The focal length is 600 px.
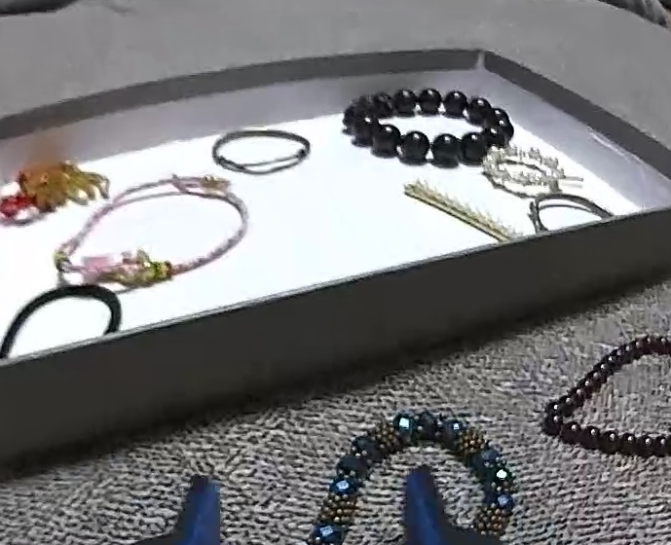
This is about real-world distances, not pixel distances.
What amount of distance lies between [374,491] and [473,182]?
177 millimetres

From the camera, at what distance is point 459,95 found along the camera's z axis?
0.335 metres

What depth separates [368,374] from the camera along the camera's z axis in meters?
0.171

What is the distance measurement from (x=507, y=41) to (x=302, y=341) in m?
0.486

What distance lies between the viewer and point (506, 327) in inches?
7.51

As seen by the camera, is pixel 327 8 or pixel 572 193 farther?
pixel 327 8

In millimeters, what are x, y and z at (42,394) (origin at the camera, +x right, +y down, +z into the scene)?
(-70, 28, 129)

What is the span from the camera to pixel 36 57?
0.444m

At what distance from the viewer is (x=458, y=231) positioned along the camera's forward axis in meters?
0.242

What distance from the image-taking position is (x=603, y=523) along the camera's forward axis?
0.430 feet

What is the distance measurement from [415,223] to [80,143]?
170mm

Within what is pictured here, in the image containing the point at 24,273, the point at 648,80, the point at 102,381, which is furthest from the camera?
the point at 648,80

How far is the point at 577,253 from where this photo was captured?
187mm

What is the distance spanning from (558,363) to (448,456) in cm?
5.5

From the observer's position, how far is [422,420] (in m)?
0.157

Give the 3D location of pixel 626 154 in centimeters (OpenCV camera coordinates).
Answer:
(14.7, -6.3, 27.6)

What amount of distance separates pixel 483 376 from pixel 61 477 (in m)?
0.123

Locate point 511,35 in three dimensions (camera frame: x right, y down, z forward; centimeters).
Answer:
(18.0, -24.6, 56.4)

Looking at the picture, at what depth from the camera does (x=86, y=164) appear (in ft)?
0.927

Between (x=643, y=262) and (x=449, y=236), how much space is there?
79 mm

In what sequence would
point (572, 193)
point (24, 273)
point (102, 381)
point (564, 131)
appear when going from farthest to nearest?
point (564, 131), point (572, 193), point (24, 273), point (102, 381)

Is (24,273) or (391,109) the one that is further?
(391,109)

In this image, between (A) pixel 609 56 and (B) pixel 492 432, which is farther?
(A) pixel 609 56
